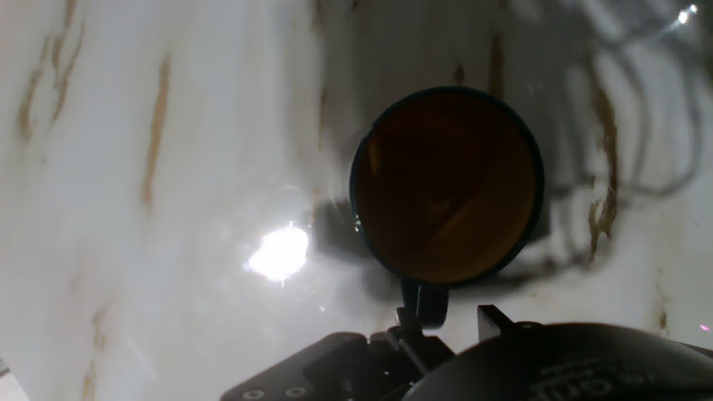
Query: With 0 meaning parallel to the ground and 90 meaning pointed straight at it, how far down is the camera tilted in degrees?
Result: 85
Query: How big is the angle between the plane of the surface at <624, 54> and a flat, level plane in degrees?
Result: 0
